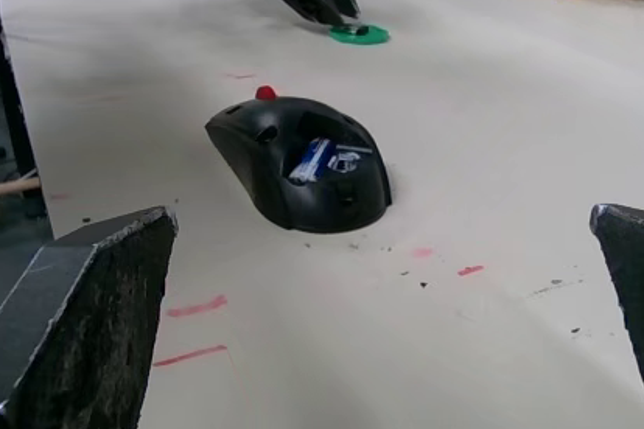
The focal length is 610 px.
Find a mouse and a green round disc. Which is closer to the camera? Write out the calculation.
Mouse: pixel (307, 163), depth: about 26.0 cm
Green round disc: pixel (369, 34), depth: about 48.5 cm
Comparison: 26.0 < 48.5
Closer: mouse
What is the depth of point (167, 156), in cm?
29.7
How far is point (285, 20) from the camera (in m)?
0.526
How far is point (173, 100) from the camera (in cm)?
36.2
